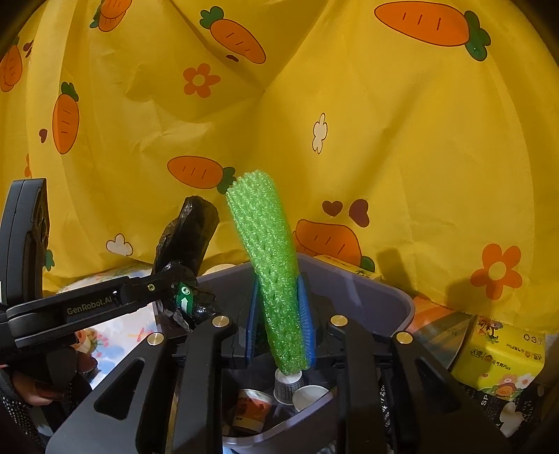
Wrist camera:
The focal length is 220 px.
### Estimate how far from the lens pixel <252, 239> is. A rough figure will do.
12cm

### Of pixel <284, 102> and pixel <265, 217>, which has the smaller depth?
pixel <265, 217>

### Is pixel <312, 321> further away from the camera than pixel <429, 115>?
no

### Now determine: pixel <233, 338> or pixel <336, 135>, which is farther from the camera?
pixel <336, 135>

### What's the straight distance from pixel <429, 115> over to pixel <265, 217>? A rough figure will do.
25cm

